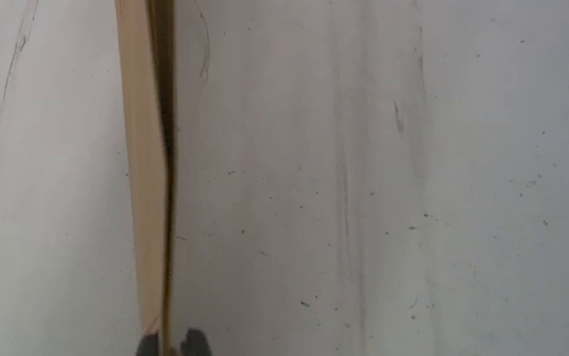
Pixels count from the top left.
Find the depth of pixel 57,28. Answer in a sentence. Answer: Pixel 57,28 sits about 14.1 inches away.
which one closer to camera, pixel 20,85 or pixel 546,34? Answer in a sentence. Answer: Pixel 546,34 sits closer.
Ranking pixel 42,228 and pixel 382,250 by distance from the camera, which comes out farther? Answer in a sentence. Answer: Pixel 42,228 is the farther one.
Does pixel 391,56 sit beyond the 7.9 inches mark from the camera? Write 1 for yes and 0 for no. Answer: 1
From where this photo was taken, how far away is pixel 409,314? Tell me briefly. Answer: Roughly 10.1 inches.
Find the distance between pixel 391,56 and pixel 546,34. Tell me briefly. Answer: Around 2.7 inches, point to point.
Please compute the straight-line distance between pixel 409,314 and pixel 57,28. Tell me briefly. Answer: Best guess: 12.5 inches.
